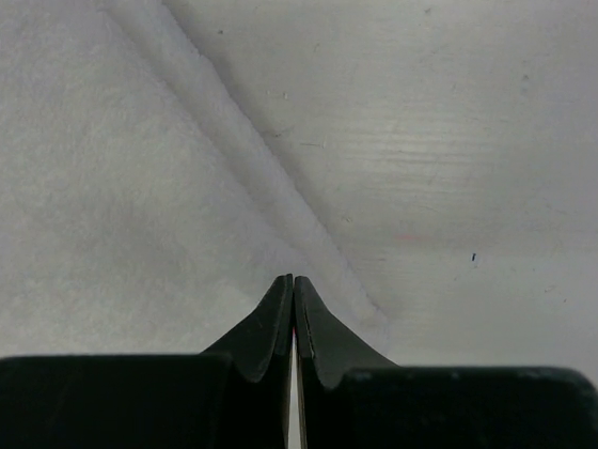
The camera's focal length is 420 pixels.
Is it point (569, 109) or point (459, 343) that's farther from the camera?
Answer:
point (459, 343)
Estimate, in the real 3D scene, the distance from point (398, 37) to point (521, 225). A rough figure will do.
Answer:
4 inches
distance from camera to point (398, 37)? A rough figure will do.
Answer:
6 inches
